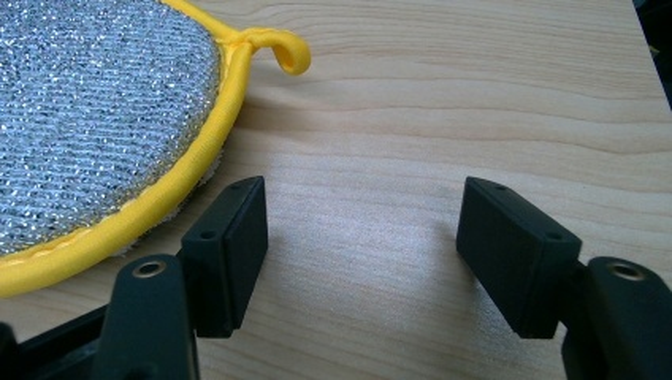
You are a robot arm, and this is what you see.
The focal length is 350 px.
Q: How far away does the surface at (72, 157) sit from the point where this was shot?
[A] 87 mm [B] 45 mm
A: [A]
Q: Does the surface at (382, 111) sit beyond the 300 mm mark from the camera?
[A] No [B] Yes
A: [A]
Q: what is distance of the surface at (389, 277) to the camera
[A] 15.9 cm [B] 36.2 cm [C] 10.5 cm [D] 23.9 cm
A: [C]
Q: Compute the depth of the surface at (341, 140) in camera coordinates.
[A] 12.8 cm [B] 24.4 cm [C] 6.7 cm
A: [A]
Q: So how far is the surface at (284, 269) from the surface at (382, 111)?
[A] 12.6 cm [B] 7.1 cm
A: [B]
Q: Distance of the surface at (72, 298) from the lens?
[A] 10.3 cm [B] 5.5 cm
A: [A]
